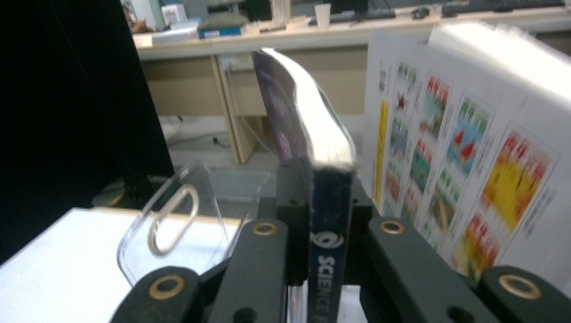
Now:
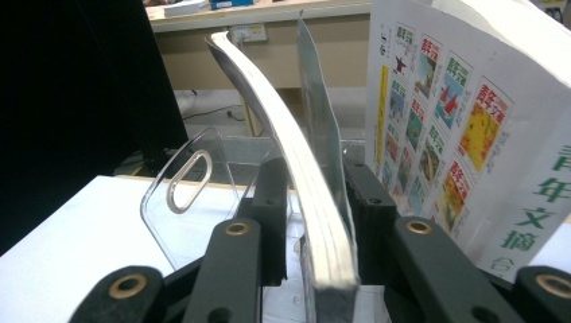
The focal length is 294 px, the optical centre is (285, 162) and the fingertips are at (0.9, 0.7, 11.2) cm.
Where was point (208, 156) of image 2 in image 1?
[194, 191]
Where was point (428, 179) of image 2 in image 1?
[442, 226]
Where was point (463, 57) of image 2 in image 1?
[483, 98]
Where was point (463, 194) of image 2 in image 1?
[492, 253]
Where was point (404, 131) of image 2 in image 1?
[408, 170]
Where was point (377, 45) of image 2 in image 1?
[376, 79]
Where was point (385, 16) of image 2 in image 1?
[385, 51]
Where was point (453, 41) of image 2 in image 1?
[468, 80]
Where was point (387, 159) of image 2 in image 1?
[387, 197]
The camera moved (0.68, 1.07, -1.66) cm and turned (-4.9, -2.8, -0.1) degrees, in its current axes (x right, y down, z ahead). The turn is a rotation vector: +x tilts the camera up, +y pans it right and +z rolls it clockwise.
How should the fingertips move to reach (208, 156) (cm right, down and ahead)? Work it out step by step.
Same point in image 1: (194, 191)
Lens distortion: small
Without the rotation = (194, 191) rotated by (4.9, 2.8, 0.1) degrees = (210, 165)
Disparity in y = 165 - 156 = 9 px, too small to triangulate
Depth ≈ 33.8 cm
Right of the camera = (x - centre x) × depth / focal length = (208 - 285) × 33.8 / 294 = -8.9 cm
Down from the camera = (y - centre y) × depth / focal length = (156 - 162) × 33.8 / 294 = -0.7 cm
Offset = (right, down, depth) - fingertips = (-8.9, -0.7, 33.8) - (0.9, 0.7, 11.2) = (-9.8, -1.4, 22.6) cm
Is that point where the fingertips would close? no
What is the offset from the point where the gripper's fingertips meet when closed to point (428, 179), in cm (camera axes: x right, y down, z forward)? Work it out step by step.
Same point in image 1: (442, 226)
Lens distortion: small
Without the rotation = (442, 226) rotated by (4.9, 2.8, 0.1) degrees = (458, 202)
Disparity in x = 458 - 428 = 30 px
Pixels from centre = 458 - 285 = 173 px
Depth = (focal length × move right - pixels from centre × move ahead) / disparity = (294 × 0.68 - 173 × (-1.66)) / 30 = (199.92 - (-287.18)) / 30 = 487.1 / 30 = 16.2 cm
Right of the camera = (x - centre x) × depth / focal length = (428 - 285) × 16.2 / 294 = 7.9 cm
Down from the camera = (y - centre y) × depth / focal length = (179 - 162) × 16.2 / 294 = 0.9 cm
Offset = (right, down, depth) - fingertips = (7.9, 0.9, 16.2) - (0.9, 0.7, 11.2) = (7.0, 0.2, 5.0) cm
Is that point where the fingertips would close? no
